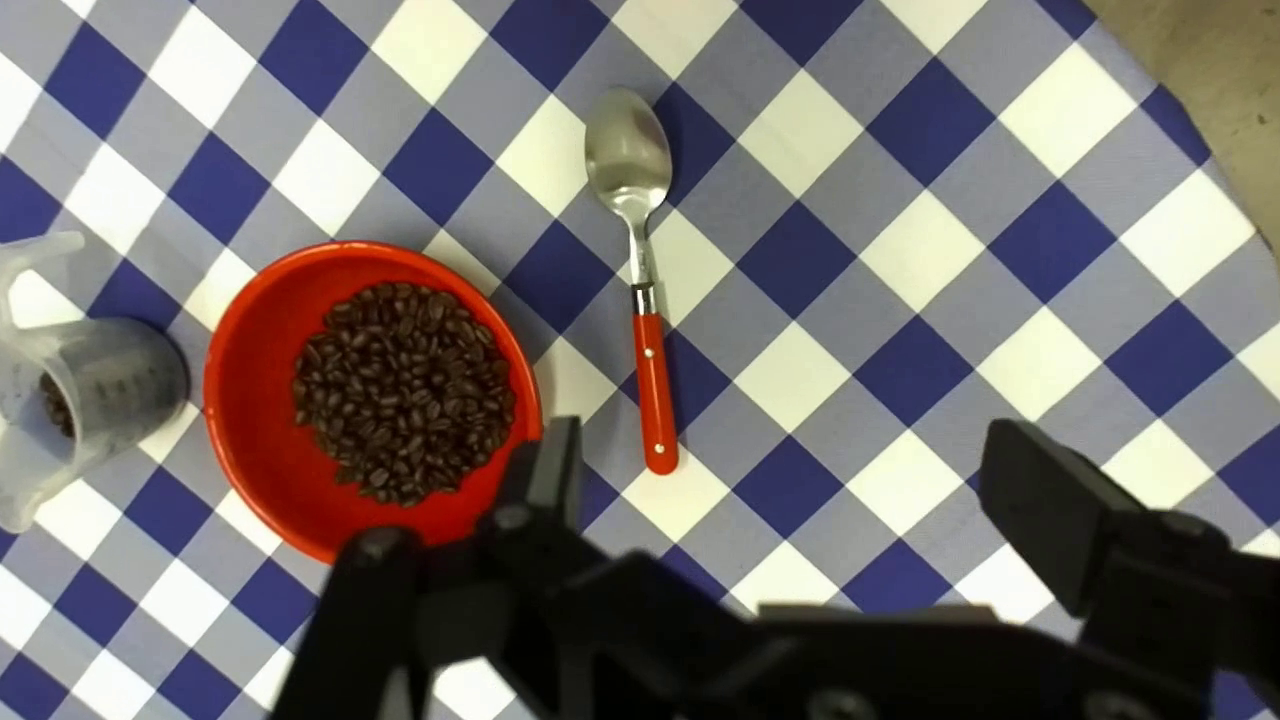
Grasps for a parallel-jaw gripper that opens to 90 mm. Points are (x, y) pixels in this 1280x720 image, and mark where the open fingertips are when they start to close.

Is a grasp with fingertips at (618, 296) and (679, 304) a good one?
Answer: Yes

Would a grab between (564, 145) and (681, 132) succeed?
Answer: No

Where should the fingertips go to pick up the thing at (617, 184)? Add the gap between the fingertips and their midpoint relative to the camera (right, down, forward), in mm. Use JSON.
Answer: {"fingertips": [[589, 291], [699, 276]], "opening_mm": 56, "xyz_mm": [2, -38, 368]}

